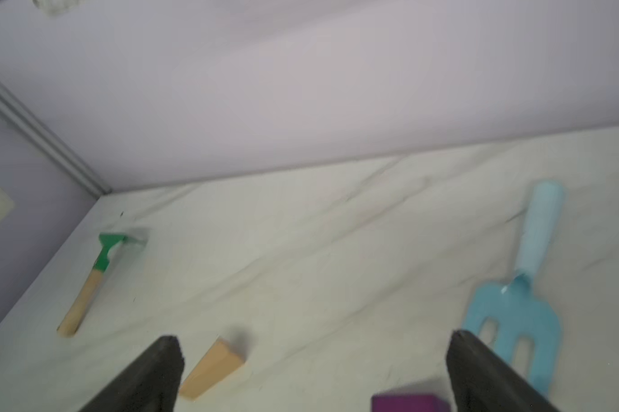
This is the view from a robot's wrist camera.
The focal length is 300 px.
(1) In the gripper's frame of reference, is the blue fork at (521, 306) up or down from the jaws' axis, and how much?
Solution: 0.122m down.
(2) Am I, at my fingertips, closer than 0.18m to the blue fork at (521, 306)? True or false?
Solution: False.
